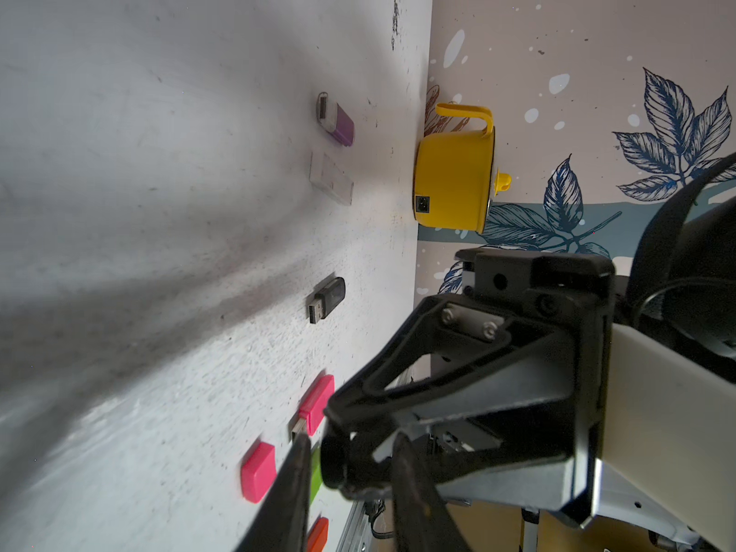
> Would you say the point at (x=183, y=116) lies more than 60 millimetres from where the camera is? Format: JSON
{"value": true}
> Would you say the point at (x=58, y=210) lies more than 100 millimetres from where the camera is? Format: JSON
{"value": false}
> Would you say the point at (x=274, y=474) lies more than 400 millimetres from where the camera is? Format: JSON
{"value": false}
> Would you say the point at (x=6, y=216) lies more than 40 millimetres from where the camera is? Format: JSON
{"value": true}
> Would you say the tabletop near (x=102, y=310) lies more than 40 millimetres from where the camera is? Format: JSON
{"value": true}
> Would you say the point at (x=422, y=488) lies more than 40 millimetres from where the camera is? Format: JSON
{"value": true}
